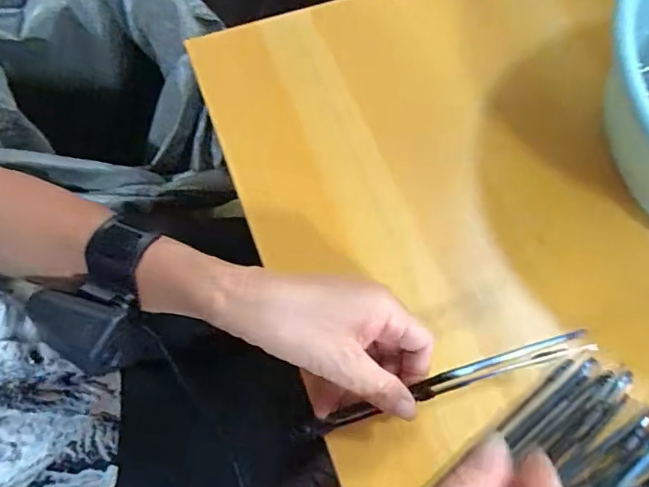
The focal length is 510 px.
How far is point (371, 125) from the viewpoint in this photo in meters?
0.401

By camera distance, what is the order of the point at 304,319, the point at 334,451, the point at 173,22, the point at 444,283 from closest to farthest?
the point at 304,319 → the point at 334,451 → the point at 444,283 → the point at 173,22

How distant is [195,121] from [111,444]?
340 millimetres

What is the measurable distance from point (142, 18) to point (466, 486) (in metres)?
0.575

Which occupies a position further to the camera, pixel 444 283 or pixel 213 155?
pixel 213 155

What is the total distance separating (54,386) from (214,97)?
0.788ft

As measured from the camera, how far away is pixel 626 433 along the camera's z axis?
0.327 metres

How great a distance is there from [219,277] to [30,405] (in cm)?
15.0

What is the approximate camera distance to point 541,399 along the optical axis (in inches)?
13.26

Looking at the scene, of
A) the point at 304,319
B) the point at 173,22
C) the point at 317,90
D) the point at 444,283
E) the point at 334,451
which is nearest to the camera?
the point at 304,319

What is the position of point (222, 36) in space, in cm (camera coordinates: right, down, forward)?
(-8.5, -17.4, 43.0)

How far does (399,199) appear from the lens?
1.251 ft

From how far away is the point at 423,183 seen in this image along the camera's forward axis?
38.5cm

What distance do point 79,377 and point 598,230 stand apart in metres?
0.385

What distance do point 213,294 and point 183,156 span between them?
356 millimetres

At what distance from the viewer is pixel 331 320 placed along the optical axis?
27.3cm

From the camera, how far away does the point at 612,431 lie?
1.074ft

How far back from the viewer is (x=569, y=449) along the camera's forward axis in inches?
12.78

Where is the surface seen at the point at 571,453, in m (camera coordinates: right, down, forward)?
(0.156, 0.133, 0.324)

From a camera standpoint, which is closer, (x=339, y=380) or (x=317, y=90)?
(x=339, y=380)

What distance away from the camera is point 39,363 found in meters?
0.336

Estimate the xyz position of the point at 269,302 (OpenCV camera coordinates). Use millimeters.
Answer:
(-29, 31, 270)

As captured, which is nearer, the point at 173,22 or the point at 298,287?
the point at 298,287
